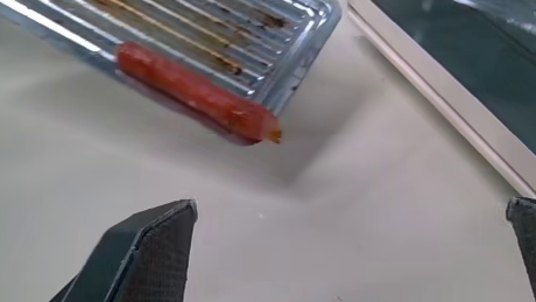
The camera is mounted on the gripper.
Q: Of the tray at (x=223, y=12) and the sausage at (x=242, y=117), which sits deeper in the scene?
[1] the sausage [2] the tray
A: 2
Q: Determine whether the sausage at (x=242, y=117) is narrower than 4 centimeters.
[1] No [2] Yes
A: 2
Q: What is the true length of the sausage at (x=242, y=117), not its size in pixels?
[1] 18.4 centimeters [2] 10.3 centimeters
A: 2
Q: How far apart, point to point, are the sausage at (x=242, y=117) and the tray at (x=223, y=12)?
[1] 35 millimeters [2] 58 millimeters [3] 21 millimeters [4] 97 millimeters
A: 4
